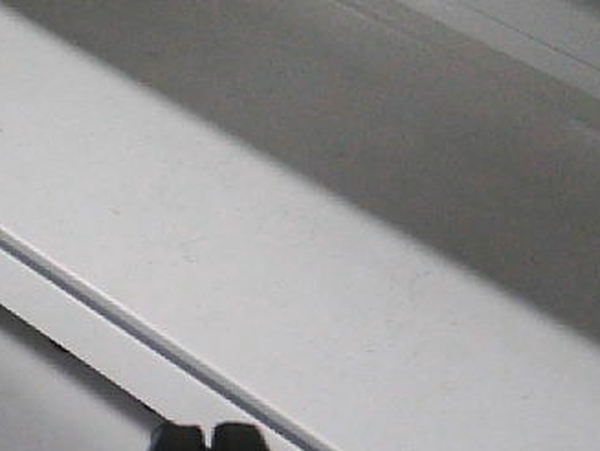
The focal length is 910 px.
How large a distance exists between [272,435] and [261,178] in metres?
0.193

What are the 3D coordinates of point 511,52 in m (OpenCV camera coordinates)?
(0.132, -0.109, 0.596)

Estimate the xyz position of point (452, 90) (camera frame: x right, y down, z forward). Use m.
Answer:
(0.091, -0.081, 0.565)

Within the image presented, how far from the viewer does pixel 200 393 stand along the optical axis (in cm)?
37.7

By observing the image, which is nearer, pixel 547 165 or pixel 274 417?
pixel 274 417

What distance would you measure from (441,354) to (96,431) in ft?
1.146

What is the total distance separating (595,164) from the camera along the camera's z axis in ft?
1.796

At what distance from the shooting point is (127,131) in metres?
0.468

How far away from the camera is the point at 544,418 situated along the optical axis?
1.313 feet

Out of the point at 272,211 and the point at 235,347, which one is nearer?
the point at 235,347

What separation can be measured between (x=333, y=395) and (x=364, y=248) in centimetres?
9.2

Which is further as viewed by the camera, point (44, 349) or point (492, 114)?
point (44, 349)

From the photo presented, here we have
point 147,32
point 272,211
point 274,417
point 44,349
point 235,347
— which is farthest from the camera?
point 44,349

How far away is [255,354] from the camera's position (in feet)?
1.273

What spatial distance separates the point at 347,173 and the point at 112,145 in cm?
12.5

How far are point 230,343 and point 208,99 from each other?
16.7 centimetres

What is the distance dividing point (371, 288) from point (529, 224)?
4.39 inches

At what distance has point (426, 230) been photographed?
469 mm

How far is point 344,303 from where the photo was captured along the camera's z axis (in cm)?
41.9

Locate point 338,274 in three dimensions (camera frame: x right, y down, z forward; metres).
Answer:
(0.018, 0.023, 0.432)

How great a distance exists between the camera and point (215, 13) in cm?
56.1

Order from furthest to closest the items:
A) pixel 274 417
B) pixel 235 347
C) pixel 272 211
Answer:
pixel 272 211, pixel 235 347, pixel 274 417

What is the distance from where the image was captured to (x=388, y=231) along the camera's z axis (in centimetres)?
46.2
